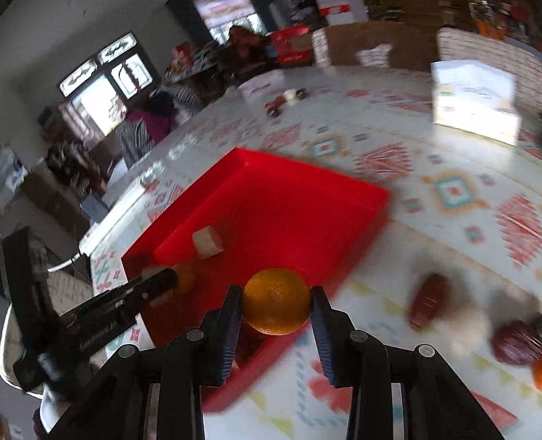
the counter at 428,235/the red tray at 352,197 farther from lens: red tray
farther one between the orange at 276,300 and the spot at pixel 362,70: spot at pixel 362,70
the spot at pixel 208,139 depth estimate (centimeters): 50.4
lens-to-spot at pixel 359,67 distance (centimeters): 52.8
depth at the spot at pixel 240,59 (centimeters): 290.2
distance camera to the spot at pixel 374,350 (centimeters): 6.5
